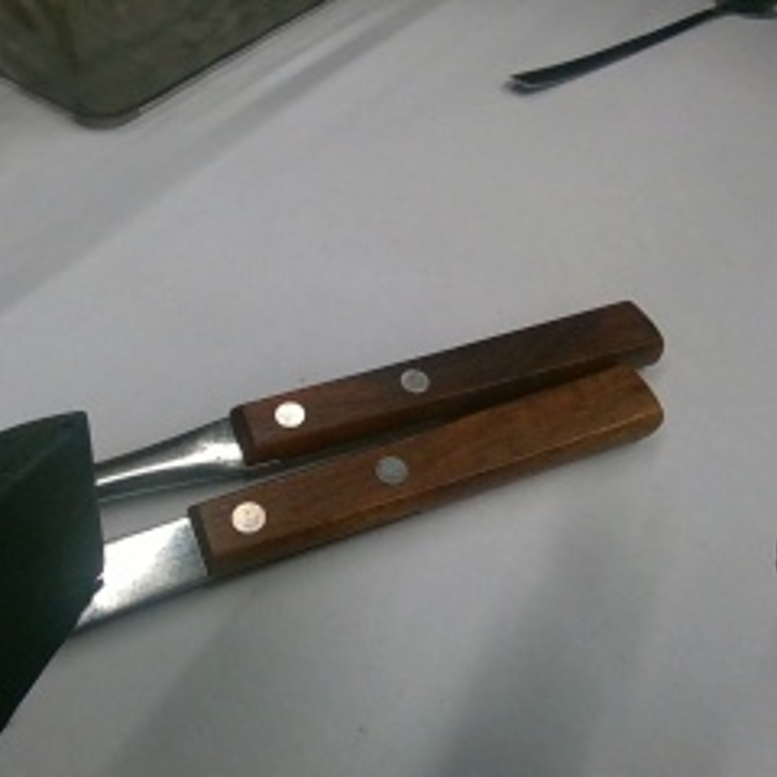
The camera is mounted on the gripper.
Estimate depth: the wooden handle located at (396, 477). No need to be exact. Tell me briefly.
Answer: Approximately 13 cm.
what is distance of the metal spoon located at (539, 79) to the camera
No need to be exact. Tell me briefly.
Answer: About 24 cm from the camera.
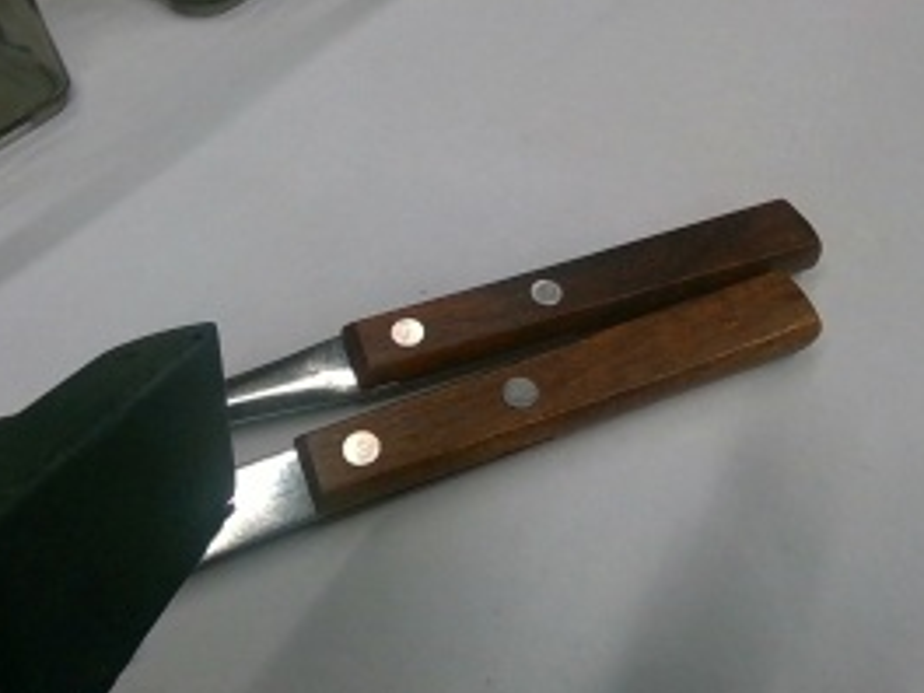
Estimate depth: the wooden handle located at (516, 407). No need to be exact. Tell me briefly.
Answer: Approximately 13 cm.
what is distance of the fork located at (411, 344) to the camera
No need to be exact. Tell me briefly.
Answer: About 13 cm from the camera.
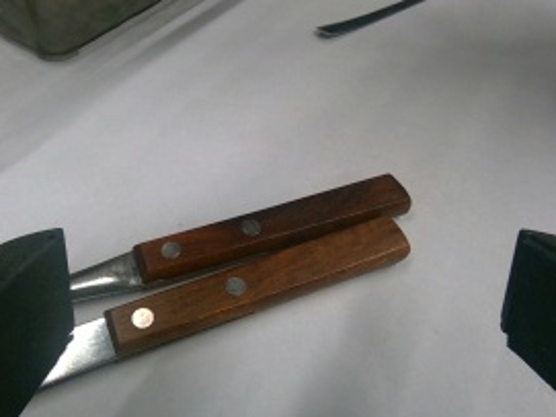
Estimate depth: the fork located at (175, 257). No need to be exact. Tell me briefly.
Answer: Approximately 14 cm.
what is distance of the wooden handle located at (228, 294) to the camera
No need to be exact. Tell me briefly.
Answer: About 13 cm from the camera.
